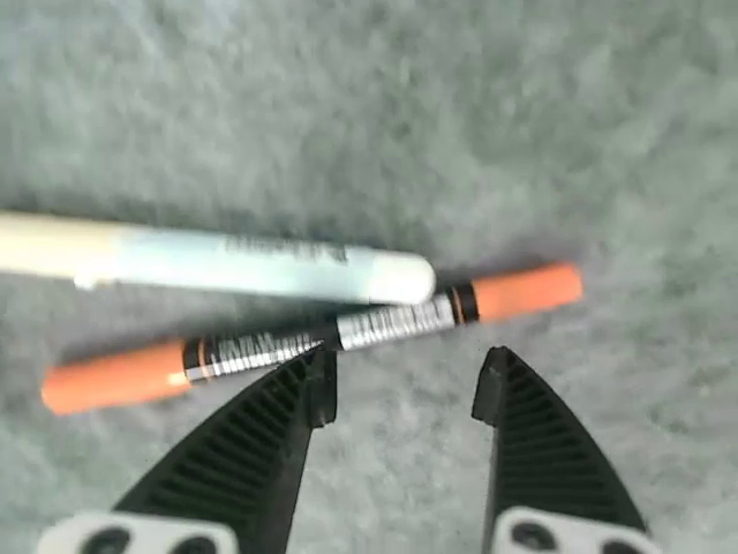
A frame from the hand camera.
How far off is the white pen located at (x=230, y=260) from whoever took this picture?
Roughly 122 millimetres.
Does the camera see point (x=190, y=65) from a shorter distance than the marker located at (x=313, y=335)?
Yes.
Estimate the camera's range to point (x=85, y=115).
Roughly 112 millimetres.
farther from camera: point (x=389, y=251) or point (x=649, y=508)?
Point (x=649, y=508).
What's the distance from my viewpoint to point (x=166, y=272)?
Roughly 121 millimetres.
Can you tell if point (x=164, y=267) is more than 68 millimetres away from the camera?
Yes.
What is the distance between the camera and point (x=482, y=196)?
Roughly 124 millimetres.
